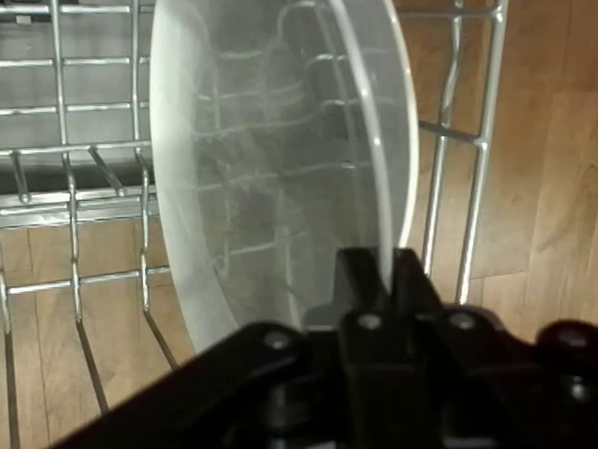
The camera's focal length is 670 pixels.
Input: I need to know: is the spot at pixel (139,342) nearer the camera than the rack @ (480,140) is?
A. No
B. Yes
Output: A.
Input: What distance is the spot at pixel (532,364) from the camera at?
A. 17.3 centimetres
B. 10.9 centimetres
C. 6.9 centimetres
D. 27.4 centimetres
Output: B.
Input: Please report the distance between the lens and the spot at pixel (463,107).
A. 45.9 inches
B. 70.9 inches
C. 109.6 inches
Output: A.
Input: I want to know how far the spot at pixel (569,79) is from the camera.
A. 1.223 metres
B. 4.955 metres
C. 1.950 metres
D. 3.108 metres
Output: A.
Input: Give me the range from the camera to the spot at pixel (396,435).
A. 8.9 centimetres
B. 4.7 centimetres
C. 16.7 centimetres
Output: A.
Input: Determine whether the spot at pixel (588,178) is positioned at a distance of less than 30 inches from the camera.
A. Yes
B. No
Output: B.
